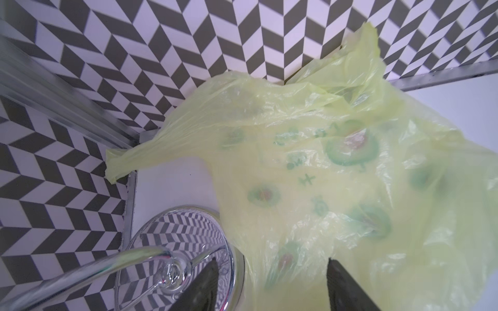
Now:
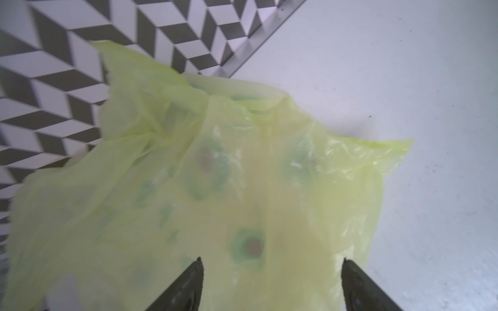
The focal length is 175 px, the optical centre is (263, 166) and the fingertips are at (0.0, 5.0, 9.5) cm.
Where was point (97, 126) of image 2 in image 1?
[288, 69]
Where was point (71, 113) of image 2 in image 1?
[287, 50]
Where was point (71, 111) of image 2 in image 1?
[288, 50]
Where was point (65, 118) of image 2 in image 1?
[283, 51]
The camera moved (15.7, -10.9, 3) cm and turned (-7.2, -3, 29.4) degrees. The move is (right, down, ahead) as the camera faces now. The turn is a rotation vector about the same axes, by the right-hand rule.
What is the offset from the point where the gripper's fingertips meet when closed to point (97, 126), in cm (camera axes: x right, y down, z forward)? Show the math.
Match in image 1: (288, 69)
Lens distortion: small
With the camera's turn undone = (288, 69) rotated by (7.2, 3, -29.4) degrees = (238, 36)
Shift in x = 238 - 97 = 141 px
Pixels from centre = 238 - 263 = -25 px
Depth = (focal length * move right - pixels from centre * move ahead) / shift = (175 * 15.7 - (-25) * 3) / 141 = (2747.5 - (-75)) / 141 = 2822.5 / 141 = 20.0 cm
Right of the camera ≈ -19.2 cm
Down from the camera ≈ -4.4 cm
From the fingertips = (right, down, depth) - fingertips = (-19.2, -4.4, 20.0) - (0.0, 5.0, 9.5) = (-19.2, -9.4, 10.5) cm
Between the fingers? no
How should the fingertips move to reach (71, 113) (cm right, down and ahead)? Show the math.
Match in image 1: (287, 50)
Lens distortion: small
With the camera's turn undone = (287, 50) rotated by (7.2, 3, -29.4) degrees = (227, 17)
Shift in x = 227 - 71 = 156 px
Pixels from centre = 227 - 263 = -36 px
Depth = (focal length * move right - pixels from centre * move ahead) / shift = (175 * 15.7 - (-36) * 3) / 156 = (2747.5 - (-108)) / 156 = 2855.5 / 156 = 18.3 cm
Right of the camera ≈ -20.3 cm
Down from the camera ≈ -5.3 cm
From the fingertips = (right, down, depth) - fingertips = (-20.3, -5.3, 18.3) - (0.0, 5.0, 9.5) = (-20.3, -10.3, 8.8) cm
Between the fingers? no
